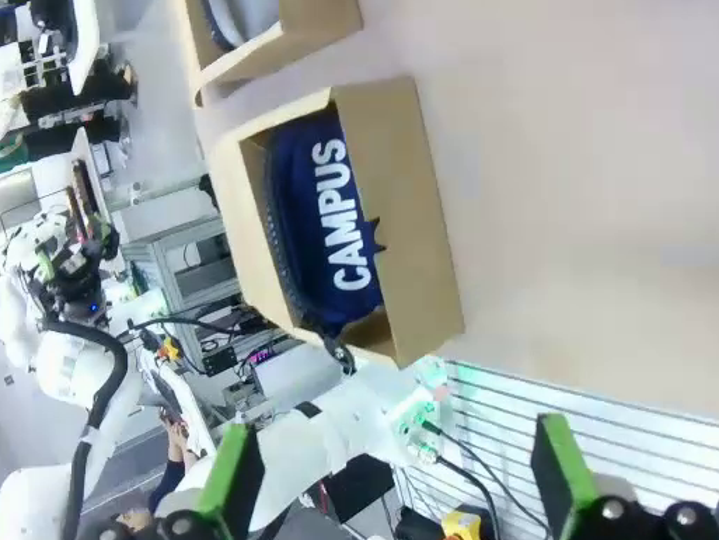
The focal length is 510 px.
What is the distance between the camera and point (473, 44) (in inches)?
13.88

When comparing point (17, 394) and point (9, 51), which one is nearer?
point (9, 51)

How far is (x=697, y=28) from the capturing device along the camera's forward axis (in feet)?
0.729

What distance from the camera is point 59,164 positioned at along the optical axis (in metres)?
4.679

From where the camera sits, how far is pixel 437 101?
1.312 feet

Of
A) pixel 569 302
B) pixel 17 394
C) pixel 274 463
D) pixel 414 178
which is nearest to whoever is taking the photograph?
pixel 569 302

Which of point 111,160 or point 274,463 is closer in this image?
point 274,463

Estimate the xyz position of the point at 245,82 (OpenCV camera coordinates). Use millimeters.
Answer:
(-149, -248, 624)

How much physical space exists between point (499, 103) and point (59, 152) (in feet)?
14.532

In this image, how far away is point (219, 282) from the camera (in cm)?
241.7

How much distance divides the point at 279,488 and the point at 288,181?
39.1 cm

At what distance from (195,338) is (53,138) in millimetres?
2842

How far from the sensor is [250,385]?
2413mm

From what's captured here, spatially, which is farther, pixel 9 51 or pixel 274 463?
pixel 9 51

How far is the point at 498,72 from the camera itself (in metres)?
0.345

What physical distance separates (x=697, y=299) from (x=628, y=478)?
363mm

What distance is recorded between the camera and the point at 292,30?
1.284 ft

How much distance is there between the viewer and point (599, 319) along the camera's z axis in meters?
0.348

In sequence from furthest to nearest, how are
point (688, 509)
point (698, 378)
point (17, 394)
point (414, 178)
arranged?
point (17, 394), point (414, 178), point (698, 378), point (688, 509)

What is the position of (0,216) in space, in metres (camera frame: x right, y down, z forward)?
(-3.791, -0.615, 4.392)

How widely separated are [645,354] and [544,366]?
0.323 ft

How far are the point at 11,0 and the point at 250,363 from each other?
4.338m

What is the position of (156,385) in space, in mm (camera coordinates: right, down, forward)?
(-1151, 637, 2645)
